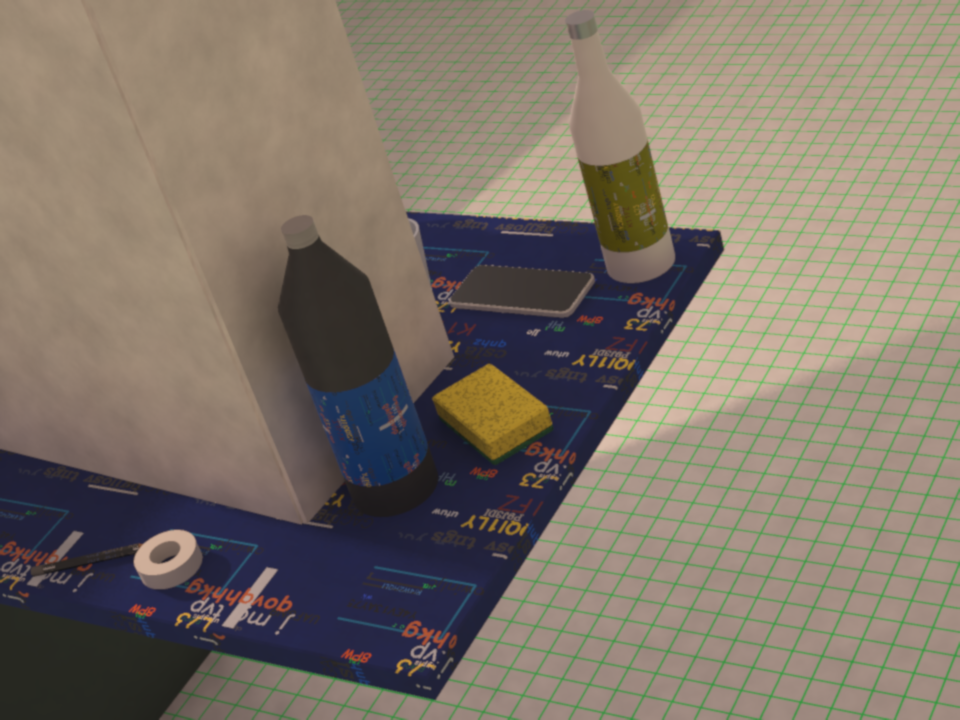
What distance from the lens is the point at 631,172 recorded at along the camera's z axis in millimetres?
1889

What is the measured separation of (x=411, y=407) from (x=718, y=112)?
222.5 cm

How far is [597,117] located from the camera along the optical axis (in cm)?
185.7

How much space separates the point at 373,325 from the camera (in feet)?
5.42

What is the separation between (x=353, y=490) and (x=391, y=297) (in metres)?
0.21

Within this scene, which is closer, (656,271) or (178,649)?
(656,271)

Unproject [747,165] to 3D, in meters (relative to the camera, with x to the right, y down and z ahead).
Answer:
(0.529, -0.385, 3.605)

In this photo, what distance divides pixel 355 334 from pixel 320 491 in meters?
0.22

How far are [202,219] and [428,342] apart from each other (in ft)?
1.22

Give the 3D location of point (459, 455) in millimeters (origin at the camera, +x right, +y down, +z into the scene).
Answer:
(-20, 94, 1803)

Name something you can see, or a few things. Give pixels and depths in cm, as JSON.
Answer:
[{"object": "bottle", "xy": [616, 163], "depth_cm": 187.9}, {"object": "phone", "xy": [522, 291], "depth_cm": 199.4}]

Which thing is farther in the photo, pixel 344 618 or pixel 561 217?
pixel 561 217

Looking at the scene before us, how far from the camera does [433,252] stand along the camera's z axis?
2125 millimetres

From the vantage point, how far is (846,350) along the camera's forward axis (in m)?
3.05

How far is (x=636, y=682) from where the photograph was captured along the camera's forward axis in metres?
2.57

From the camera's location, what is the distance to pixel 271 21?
1.64 m

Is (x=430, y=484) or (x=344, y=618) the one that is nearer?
(x=344, y=618)

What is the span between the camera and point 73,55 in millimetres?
1509
